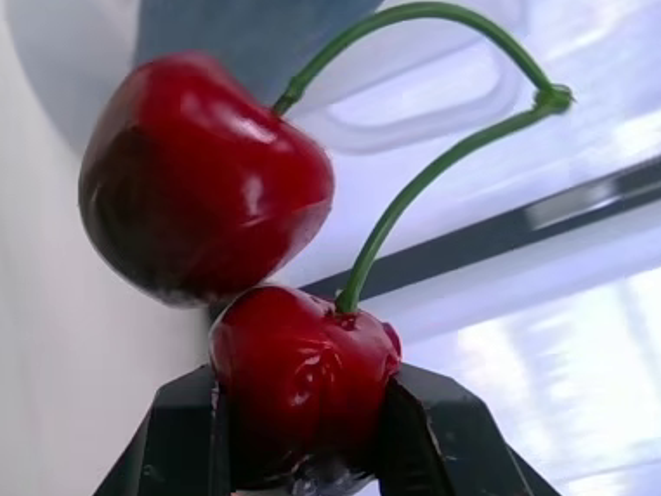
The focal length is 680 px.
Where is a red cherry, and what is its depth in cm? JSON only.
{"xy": [203, 191], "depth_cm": 8.1}
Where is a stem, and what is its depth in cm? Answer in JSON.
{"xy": [349, 300], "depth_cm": 10.0}
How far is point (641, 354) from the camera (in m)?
0.656
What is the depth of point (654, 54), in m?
0.680
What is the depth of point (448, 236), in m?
0.734
